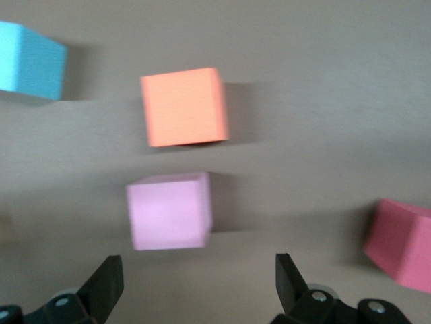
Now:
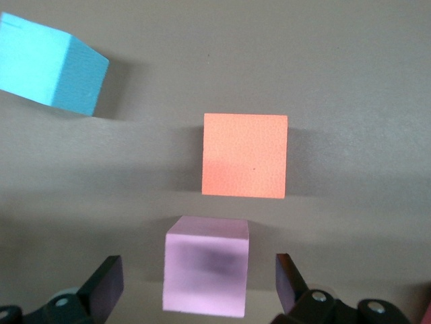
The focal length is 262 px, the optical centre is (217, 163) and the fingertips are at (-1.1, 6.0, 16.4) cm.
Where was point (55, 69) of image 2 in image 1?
[13, 59]
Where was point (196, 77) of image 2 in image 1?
[145, 51]
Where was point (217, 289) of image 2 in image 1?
[179, 226]
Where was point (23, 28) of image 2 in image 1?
out of view
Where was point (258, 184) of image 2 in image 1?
[197, 131]
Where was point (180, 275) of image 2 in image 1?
[146, 219]
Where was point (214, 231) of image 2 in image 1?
[172, 179]
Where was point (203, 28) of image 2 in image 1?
[143, 5]
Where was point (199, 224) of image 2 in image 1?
[162, 178]
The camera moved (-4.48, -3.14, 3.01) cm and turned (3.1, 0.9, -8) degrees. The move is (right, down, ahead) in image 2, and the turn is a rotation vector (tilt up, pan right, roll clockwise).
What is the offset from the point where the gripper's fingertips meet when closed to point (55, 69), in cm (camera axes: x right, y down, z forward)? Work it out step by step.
Match in image 1: (13, 59)
Lens distortion: small
With the camera's turn undone = (13, 59) rotated by (-3.1, -0.9, 8) degrees = (26, 47)
Shift in x = 26 - 55 = -29 px
Pixels from centre = 26 - 217 = -191 px
Depth = (focal length · move right - pixels from centre · move ahead) / shift = (262 · (-4.48) - (-191) · 3.01) / (-29) = (-1173.76 - (-574.91)) / (-29) = -598.85 / (-29) = 20.7 cm
Right of the camera = (x - centre x) · depth / focal length = (55 - 217) · 20.7 / 262 = -12.8 cm
Down from the camera = (y - centre y) · depth / focal length = (69 - 163) · 20.7 / 262 = -7.4 cm
From the fingertips = (right, down, depth) - fingertips = (-12.8, -7.4, 20.7) - (-1.1, 6.0, 16.4) = (-11.7, -13.4, 4.3) cm
If I closed now, would that point be between the fingertips? no
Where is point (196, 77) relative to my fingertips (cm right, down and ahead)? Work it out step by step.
Match in image 1: (145, 51)
Lens distortion: small
With the camera's turn undone = (145, 51) rotated by (-3.1, -0.9, 8) degrees = (157, 58)
Shift in x = 157 - 196 = -39 px
Pixels from centre = 157 - 217 = -60 px
Depth = (focal length · move right - pixels from centre · move ahead) / shift = (262 · (-4.48) - (-60) · 3.01) / (-39) = (-1173.76 - (-180.6)) / (-39) = -993.16 / (-39) = 25.5 cm
Right of the camera = (x - centre x) · depth / focal length = (196 - 217) · 25.5 / 262 = -2.0 cm
Down from the camera = (y - centre y) · depth / focal length = (77 - 163) · 25.5 / 262 = -8.4 cm
From the fingertips = (right, down, depth) - fingertips = (-2.0, -8.4, 25.5) - (-1.1, 6.0, 16.4) = (-0.9, -14.4, 9.1) cm
If I closed now, would that point be between the fingertips? no
